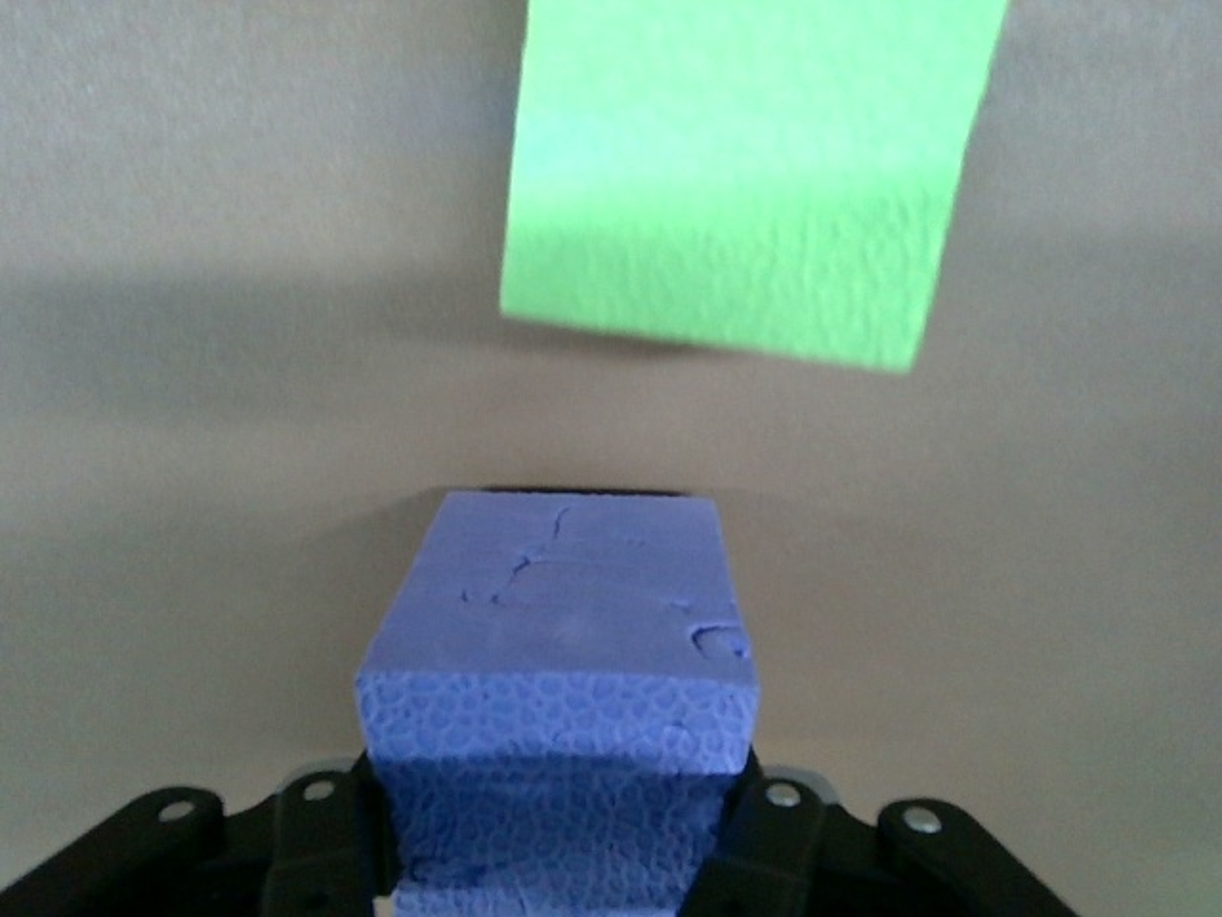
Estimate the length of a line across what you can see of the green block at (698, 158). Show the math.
Physical size ≈ 5.7 cm
Endpoints: (515, 139), (957, 187)
Size in pixels = √((957 − 515)² + (187 − 139)²) = 445 px
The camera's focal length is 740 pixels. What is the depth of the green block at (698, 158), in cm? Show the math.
Depth = focal length × physical size / size in pixels = 740 × 5.7 / 445 = 9.5 cm
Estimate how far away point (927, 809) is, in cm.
10.7
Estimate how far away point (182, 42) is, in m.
0.137
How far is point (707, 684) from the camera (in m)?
0.107
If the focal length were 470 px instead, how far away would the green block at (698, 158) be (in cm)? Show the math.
Depth = focal length × physical size / size in pixels = 470 × 5.7 / 445 = 6.0 cm
